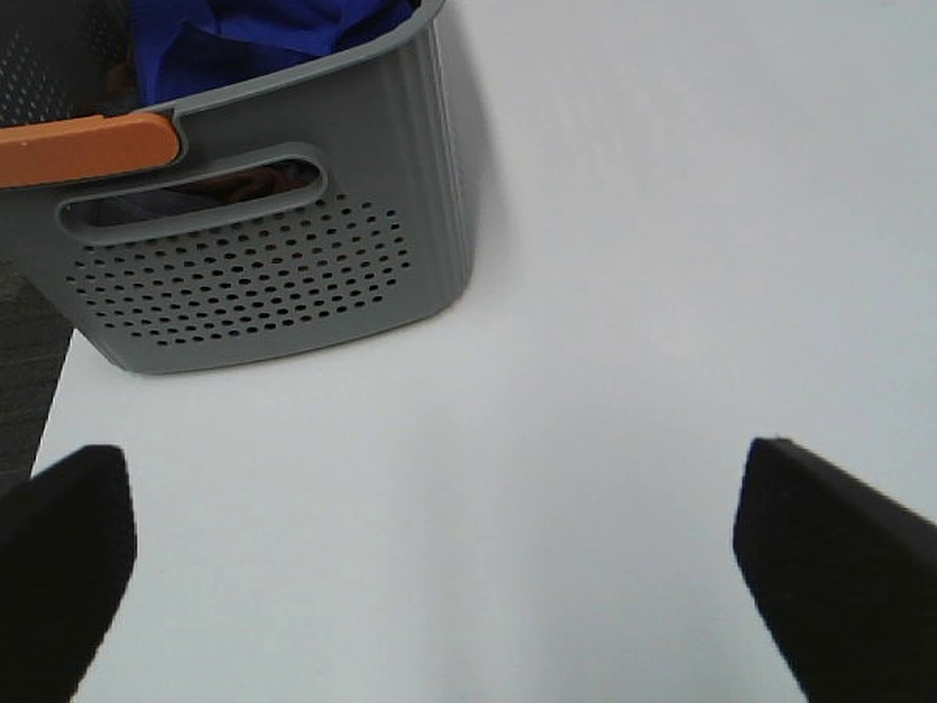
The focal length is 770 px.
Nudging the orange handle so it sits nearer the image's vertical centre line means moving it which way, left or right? Right.
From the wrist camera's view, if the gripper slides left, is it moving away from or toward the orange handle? Toward.
